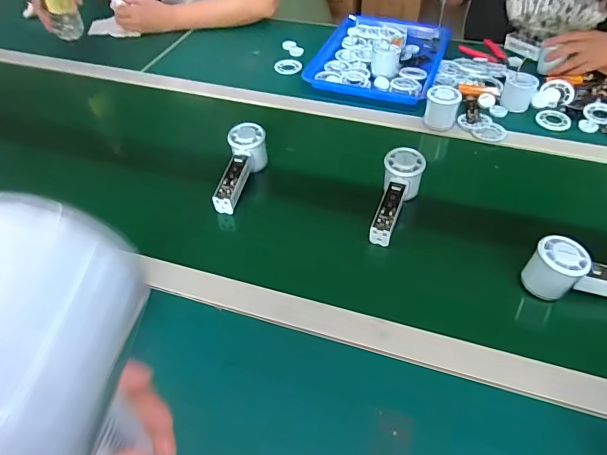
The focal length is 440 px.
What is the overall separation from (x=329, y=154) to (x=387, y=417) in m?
0.48

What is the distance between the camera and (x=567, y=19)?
1.00m

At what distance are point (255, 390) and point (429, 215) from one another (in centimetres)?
34.1

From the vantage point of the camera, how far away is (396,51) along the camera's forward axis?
871 mm

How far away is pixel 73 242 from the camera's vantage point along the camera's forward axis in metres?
0.12

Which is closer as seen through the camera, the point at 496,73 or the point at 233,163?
the point at 233,163

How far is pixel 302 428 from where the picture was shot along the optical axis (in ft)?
1.41

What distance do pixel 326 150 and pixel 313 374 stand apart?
449 millimetres

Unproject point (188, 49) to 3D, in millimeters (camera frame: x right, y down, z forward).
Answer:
(-264, -410, 1018)

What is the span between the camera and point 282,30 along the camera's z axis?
1.04 m

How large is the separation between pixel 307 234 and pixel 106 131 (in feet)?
2.04

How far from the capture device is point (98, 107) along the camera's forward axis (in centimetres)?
108.2

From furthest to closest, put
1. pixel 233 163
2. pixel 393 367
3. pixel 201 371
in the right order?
pixel 233 163 → pixel 393 367 → pixel 201 371

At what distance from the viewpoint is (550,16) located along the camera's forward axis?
1.02 m

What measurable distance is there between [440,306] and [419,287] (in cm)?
3.7

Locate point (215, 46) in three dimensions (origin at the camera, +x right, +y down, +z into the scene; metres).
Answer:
(-0.204, -0.420, 1.024)

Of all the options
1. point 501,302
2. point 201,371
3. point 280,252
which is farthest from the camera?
point 280,252

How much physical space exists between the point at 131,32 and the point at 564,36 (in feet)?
3.17

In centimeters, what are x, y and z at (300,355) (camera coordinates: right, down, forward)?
(-0.3, 13.0, 44.5)

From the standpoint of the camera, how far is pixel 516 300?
54.7cm

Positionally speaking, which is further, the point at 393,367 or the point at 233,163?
the point at 233,163

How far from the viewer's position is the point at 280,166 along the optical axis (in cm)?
75.2

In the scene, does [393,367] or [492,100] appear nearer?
[393,367]
